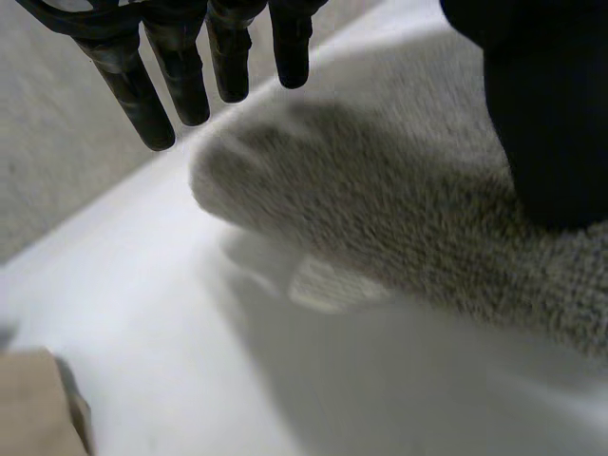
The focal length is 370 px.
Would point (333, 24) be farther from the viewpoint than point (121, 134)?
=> yes
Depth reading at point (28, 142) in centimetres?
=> 52.2
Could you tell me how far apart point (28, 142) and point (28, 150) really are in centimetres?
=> 1.1
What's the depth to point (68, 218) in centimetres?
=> 57.1
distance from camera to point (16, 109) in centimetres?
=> 50.5
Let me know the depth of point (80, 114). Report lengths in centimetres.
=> 54.3
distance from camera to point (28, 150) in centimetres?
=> 52.5
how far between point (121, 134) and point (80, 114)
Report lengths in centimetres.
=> 5.9
